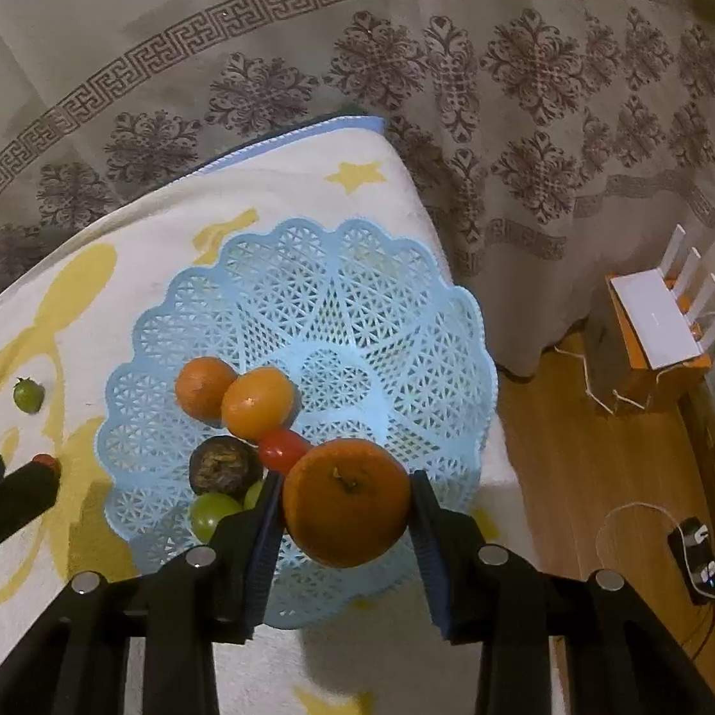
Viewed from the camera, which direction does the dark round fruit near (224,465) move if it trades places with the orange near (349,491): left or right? Right.
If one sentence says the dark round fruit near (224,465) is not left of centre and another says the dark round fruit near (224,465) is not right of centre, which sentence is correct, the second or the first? The second.
